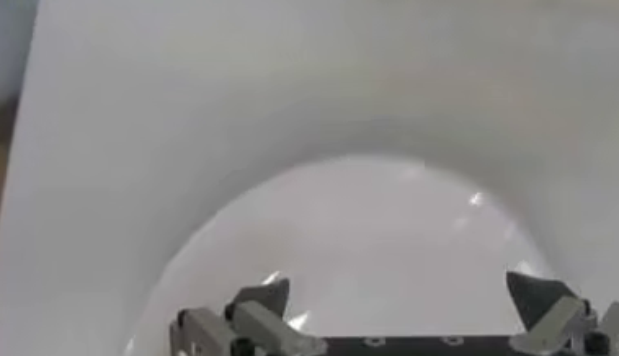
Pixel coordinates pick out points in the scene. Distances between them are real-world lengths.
**Question:** Measure how far pixel 240,31 and pixel 64,218 are from each other. Reply in plain English.
**Answer:** My estimate is 16.3 centimetres.

**Question:** Which of these two is further from the camera: pixel 541,67, pixel 120,244? Reply in plain English.
**Answer:** pixel 541,67

**Question:** Less than 51 centimetres between the lens and pixel 64,218? Return a boolean.
**Answer:** True

**Question:** So is pixel 75,271 further from the camera than 20 centimetres, would you say? Return a boolean.
**Answer:** True

**Question:** Guess how far pixel 240,31 is from the lens. Reply in plain English.
**Answer:** I'd estimate 37.6 centimetres.

**Question:** Depth reading at pixel 320,224? Reply in plain English.
**Answer:** Approximately 37.7 centimetres.

**Question:** What is the distance between the camera and pixel 196,240? Reply in plain English.
**Answer:** Roughly 35.2 centimetres from the viewpoint.

